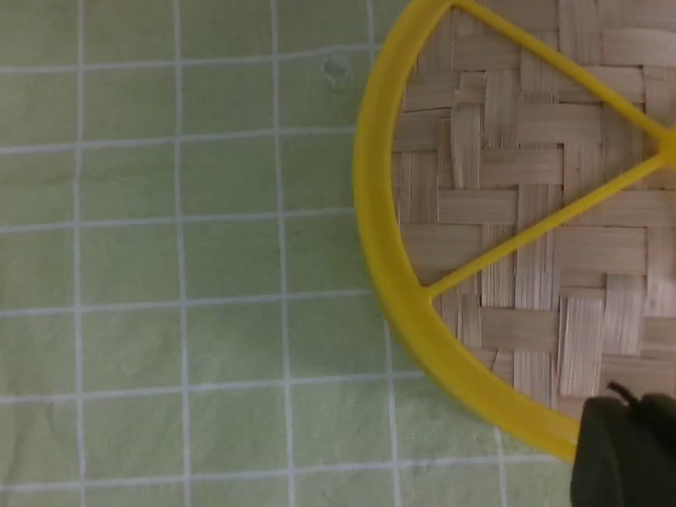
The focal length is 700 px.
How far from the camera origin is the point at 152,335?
1.101ft

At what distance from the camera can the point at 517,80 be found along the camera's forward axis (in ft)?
0.850

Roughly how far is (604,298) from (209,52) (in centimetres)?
22.4

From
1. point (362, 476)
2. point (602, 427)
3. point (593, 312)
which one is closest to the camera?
point (602, 427)

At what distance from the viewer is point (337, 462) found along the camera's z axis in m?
0.323

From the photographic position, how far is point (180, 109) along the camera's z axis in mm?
352

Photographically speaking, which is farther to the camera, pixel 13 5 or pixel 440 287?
pixel 13 5

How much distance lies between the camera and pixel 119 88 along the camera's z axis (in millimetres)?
355

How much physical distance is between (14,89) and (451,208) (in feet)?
0.768

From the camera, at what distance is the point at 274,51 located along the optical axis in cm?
35.5

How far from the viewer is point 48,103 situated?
0.355m

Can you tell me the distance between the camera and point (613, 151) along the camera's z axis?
24.8 cm

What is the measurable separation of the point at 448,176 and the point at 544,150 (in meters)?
0.035

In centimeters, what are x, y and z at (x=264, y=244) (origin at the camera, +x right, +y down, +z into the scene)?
(-3.5, -0.4, 34.0)

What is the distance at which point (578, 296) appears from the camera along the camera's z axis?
9.67 inches

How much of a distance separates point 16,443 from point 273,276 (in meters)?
0.141

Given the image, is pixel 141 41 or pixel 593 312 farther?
pixel 141 41

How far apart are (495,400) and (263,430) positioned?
0.123m

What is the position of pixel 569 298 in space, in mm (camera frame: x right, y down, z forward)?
(81, 16, 246)

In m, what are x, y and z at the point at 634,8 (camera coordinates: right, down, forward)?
(0.107, -0.088, 0.257)

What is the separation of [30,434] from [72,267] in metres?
0.080

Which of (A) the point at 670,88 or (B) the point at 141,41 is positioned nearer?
(A) the point at 670,88

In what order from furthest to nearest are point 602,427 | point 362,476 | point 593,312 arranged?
point 362,476
point 593,312
point 602,427
